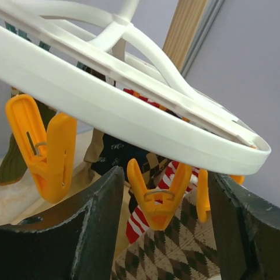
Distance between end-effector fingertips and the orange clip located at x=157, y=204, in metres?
0.019 metres
